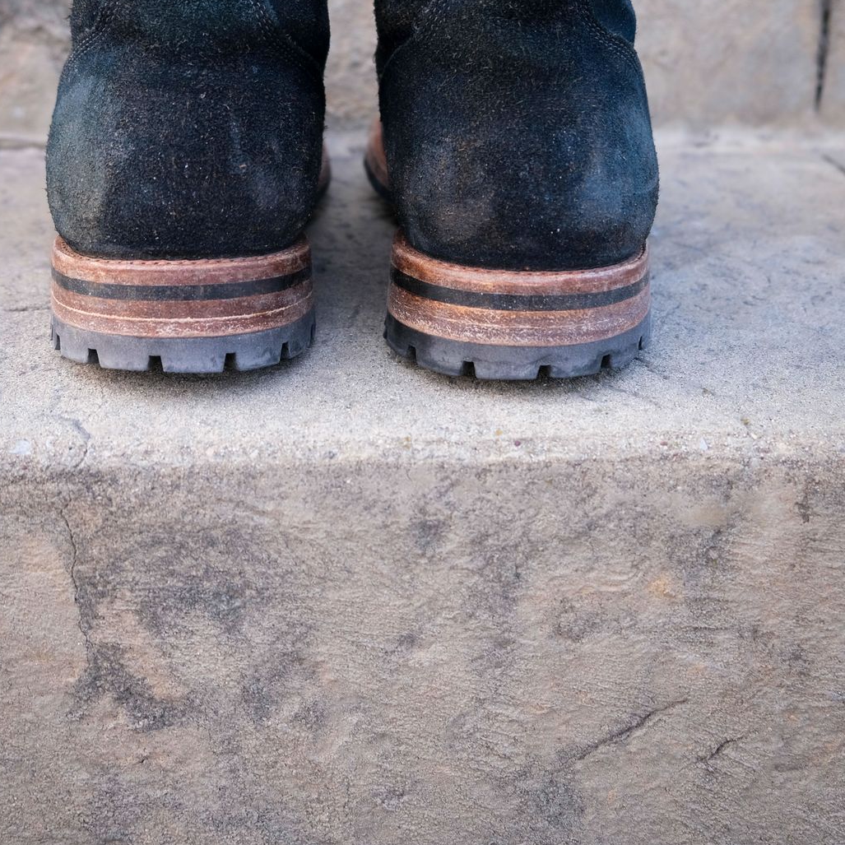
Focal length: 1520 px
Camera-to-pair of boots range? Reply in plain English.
Looks like 451 mm.
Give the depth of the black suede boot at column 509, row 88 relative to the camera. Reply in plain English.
Depth: 440 mm.
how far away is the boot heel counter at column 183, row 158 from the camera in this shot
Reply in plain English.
The boot heel counter at column 183, row 158 sits about 434 mm away.
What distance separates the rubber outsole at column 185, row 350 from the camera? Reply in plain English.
It's roughly 433 mm from the lens.
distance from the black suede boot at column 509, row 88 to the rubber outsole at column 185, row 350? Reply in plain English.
It comes to 120 mm.
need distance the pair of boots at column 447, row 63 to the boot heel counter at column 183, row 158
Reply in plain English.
That's roughly 83 mm.
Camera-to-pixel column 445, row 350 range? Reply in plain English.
440 mm.
